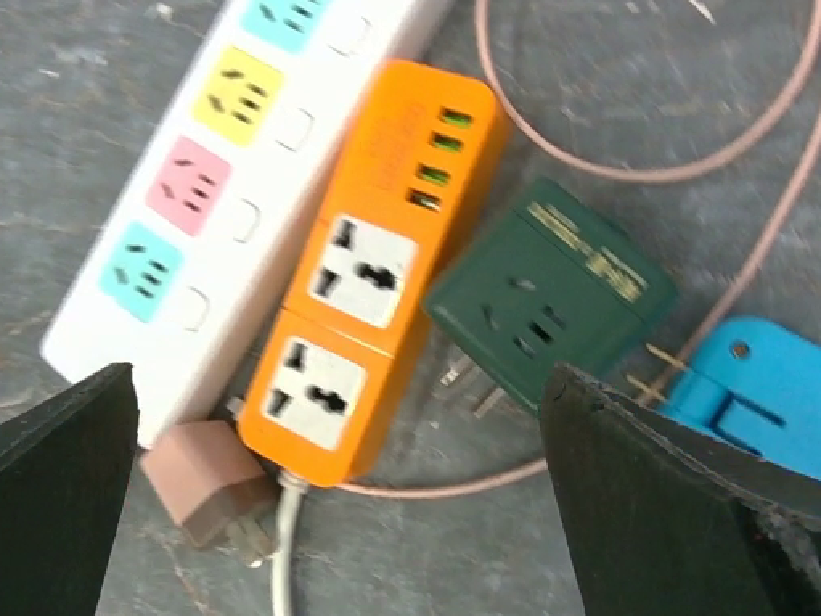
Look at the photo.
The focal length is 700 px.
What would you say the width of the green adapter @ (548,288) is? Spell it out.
Six centimetres
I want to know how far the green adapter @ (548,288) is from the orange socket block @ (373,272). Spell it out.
Seven centimetres
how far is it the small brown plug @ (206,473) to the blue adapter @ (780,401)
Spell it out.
Twenty centimetres
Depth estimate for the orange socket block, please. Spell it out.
Twenty-six centimetres
